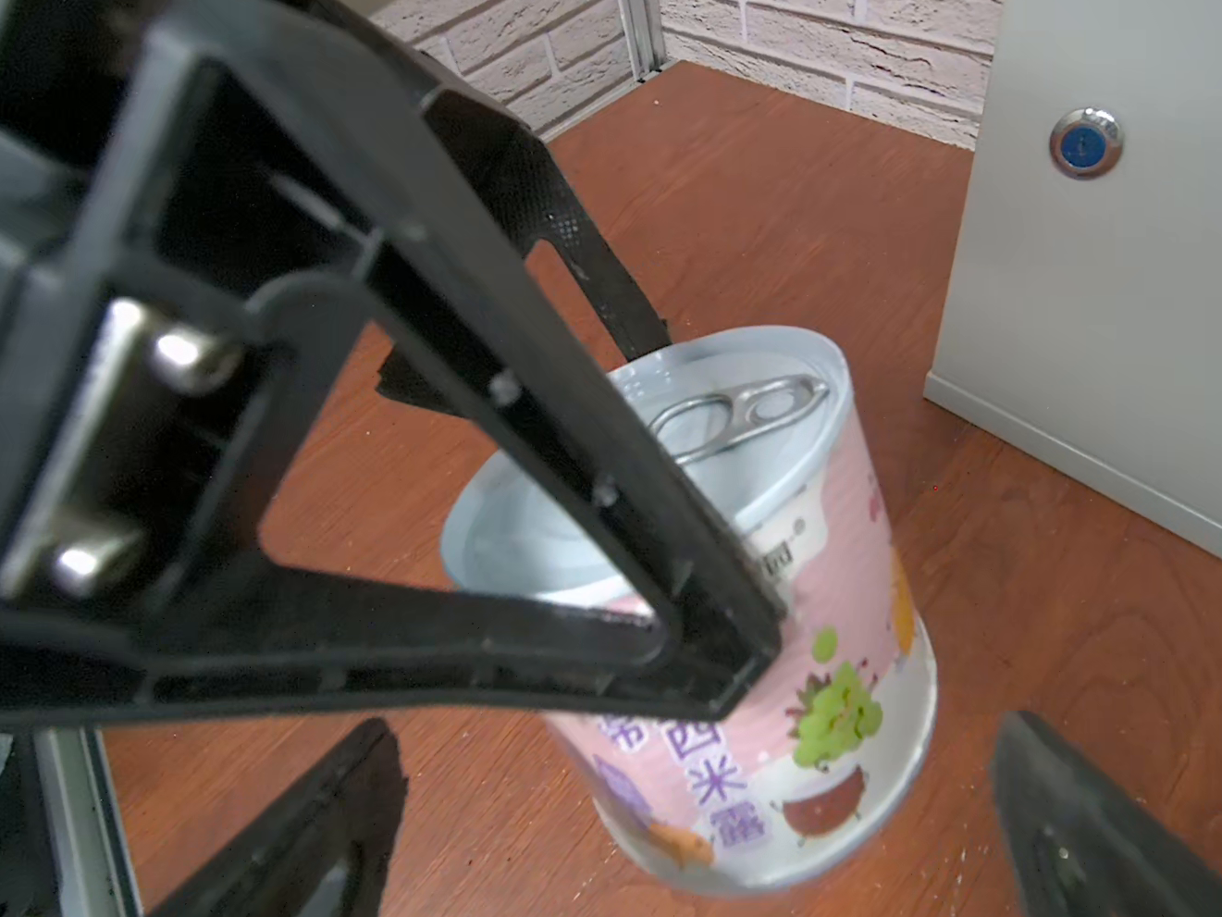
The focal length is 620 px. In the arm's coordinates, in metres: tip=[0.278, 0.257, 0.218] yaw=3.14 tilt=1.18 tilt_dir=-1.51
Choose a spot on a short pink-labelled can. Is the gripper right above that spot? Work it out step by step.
Short pink-labelled can: at (839, 612)
Where the gripper would land: (686, 749)
Offset right in the picture ≈ 0.024 m
Offset up in the picture ≈ 0.012 m
Picture right, in the arm's axes = (cos(yaw), sin(yaw)) = (cos(3.14), sin(3.14)) = (-1.000, 0.002)
Picture up, in the arm's axes = (-sin(yaw), cos(yaw)) = (-0.002, -1.000)
Move = offset right × picture right + offset up × picture up = 0.024 × (-1.000, 0.002) + 0.012 × (-0.002, -1.000) = (-0.024, -0.012) m
Goal = tip + move = (0.278, 0.257) + (-0.024, -0.012) = (0.254, 0.245) m
Distance to move = √((-0.024)² + (-0.012)²) = 0.027 m
Lined up (within 0.02 m)? 0.027 ≥ 0.02, so no
